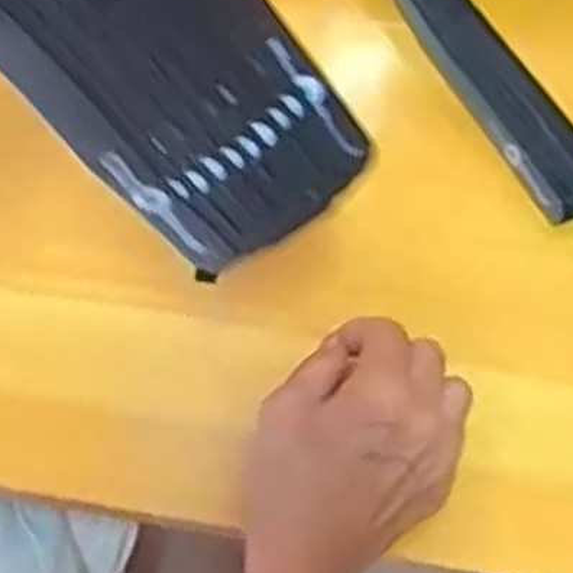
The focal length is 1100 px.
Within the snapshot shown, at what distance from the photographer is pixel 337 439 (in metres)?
0.442

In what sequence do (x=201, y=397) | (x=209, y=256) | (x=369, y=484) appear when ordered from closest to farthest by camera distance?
(x=209, y=256) → (x=369, y=484) → (x=201, y=397)

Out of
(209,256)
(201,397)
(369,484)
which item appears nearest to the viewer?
(209,256)

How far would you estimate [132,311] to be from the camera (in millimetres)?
536

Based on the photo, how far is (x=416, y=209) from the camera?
558 mm

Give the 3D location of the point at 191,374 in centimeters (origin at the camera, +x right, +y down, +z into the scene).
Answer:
(-4.5, 4.1, 52.4)

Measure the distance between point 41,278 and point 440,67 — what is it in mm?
237

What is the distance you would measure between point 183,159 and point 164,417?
0.188 m

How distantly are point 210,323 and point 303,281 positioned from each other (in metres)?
0.051

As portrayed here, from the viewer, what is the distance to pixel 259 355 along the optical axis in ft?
1.741

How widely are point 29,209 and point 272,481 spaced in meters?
0.193

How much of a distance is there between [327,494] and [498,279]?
0.542 ft

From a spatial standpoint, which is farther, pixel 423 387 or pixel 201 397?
pixel 201 397

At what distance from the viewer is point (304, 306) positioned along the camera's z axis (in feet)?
1.784

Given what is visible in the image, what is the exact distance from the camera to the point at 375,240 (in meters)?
0.555

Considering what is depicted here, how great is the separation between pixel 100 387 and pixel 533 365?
0.206 metres

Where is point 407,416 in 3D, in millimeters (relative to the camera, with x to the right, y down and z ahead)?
(48, 51, 441)

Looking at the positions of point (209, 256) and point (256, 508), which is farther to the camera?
point (256, 508)

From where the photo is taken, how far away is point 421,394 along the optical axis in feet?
1.475

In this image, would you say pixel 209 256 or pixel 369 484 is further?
pixel 369 484

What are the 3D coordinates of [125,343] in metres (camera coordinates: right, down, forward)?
(-0.077, 0.027, 0.529)

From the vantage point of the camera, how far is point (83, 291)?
53.7 cm

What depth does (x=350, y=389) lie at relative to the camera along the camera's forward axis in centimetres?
45.2
